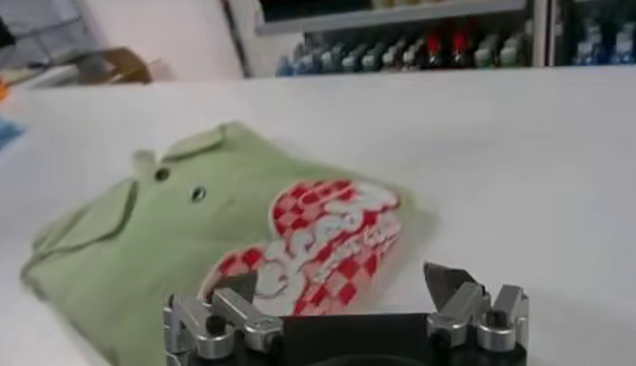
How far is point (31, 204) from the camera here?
1.754 feet

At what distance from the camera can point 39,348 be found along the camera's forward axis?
31.7 cm

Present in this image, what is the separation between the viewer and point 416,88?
0.53m

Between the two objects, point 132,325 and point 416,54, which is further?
point 416,54

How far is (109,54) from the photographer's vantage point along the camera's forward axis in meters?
2.99

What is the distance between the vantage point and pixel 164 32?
104.26 inches

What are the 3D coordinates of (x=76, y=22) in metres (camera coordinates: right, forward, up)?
(-1.662, 2.993, 1.105)

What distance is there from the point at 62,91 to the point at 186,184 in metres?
0.78

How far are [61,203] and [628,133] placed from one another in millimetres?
593

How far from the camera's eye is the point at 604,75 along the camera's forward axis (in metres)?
0.43

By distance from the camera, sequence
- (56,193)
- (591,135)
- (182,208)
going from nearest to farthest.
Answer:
(591,135)
(182,208)
(56,193)

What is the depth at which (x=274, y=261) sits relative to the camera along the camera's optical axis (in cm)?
29.7

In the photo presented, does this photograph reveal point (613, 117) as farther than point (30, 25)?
No

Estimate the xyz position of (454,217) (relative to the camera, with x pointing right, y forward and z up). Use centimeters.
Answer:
(10.2, 31.8, -2.6)

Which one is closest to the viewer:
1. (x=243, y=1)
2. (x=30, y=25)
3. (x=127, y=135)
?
(x=127, y=135)

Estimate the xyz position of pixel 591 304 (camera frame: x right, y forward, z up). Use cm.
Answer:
(15.0, 22.8, -6.7)

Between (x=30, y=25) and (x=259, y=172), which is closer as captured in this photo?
(x=259, y=172)

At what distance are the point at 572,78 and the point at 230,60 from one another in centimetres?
227.4

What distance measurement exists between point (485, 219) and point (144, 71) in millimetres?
2964

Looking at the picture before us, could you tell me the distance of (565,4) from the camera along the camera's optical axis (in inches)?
38.62

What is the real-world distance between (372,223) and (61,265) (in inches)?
11.31

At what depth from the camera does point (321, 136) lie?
48.7 centimetres

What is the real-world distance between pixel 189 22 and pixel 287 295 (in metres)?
2.55
